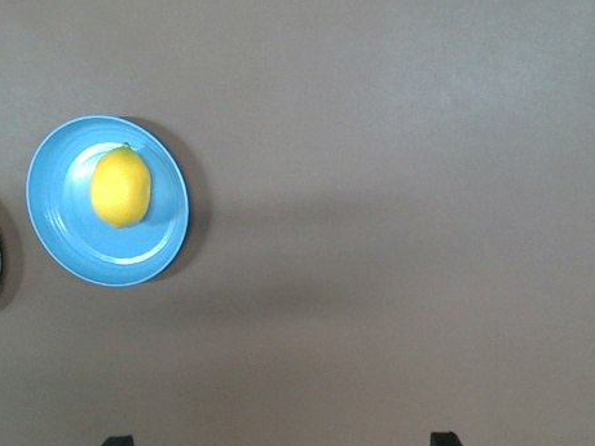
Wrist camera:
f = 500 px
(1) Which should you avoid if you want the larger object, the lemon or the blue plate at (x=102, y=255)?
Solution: The lemon
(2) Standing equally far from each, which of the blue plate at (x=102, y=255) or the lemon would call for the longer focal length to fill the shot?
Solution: The lemon
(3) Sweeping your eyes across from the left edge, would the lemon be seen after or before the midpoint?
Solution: Before
